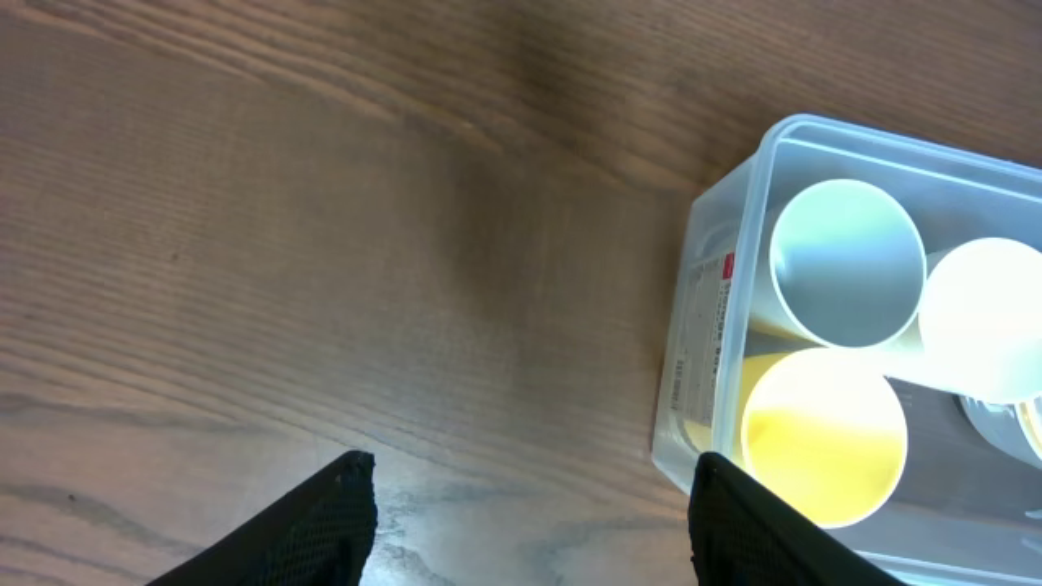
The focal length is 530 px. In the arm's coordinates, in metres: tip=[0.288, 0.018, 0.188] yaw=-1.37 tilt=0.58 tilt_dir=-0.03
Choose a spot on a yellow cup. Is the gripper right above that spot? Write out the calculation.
Yellow cup: pixel (823, 433)
Spot straight below the gripper: (466, 394)
Gap right in the picture ≈ 0.161 m
Gap up in the picture ≈ -0.013 m
Picture right, in the arm's axes = (cos(yaw), sin(yaw)) = (cos(-1.37), sin(-1.37)) = (0.199, -0.980)
Picture up, in the arm's axes = (-sin(yaw), cos(yaw)) = (0.980, 0.199)
Move = gap right * picture right + gap up * picture up = 0.161 * (0.199, -0.980) + (-0.013) * (0.980, 0.199) = (0.019, -0.160) m
Goal = tip + move = (0.288, 0.018) + (0.019, -0.160) = (0.307, -0.142) m
Distance to move = sqrt(0.019^2 + (-0.160)^2) = 0.161 m
Lined up (within 0.02 m)? 0.161 >= 0.02, so no
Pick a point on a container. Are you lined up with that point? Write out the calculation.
Container: pixel (953, 534)
Spot straight below the gripper: (466, 394)
Gap right in the picture ≈ 0.300 m
Gap up in the picture ≈ -0.086 m
Picture right, in the arm's axes = (cos(yaw), sin(yaw)) = (cos(-1.37), sin(-1.37)) = (0.199, -0.980)
Picture up, in the arm's axes = (-sin(yaw), cos(yaw)) = (0.980, 0.199)
Move = gap right * picture right + gap up * picture up = 0.300 * (0.199, -0.980) + (-0.086) * (0.980, 0.199) = (-0.025, -0.311) m
Goal = tip + move = (0.288, 0.018) + (-0.025, -0.311) = (0.263, -0.293) m
Distance to move = sqrt((-0.025)^2 + (-0.311)^2) = 0.312 m
Lined up (within 0.02 m)? 0.312 >= 0.02, so no
